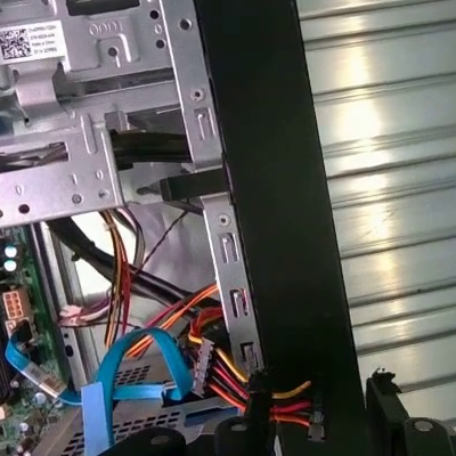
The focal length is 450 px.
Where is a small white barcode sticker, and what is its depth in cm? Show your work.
Position in the image: (38, 40)
Opposite edges: (26, 25), (31, 59)
Size in pixels = √((31 − 26)² + (59 − 25)²) = 34 px
True size ≈ 1.2 cm
Depth = focal length × true size / size in pixels = 450 × 1.2 / 34 = 15.9 cm
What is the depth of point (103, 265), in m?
0.278
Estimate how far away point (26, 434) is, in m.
0.321
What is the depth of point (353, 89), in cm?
34.1
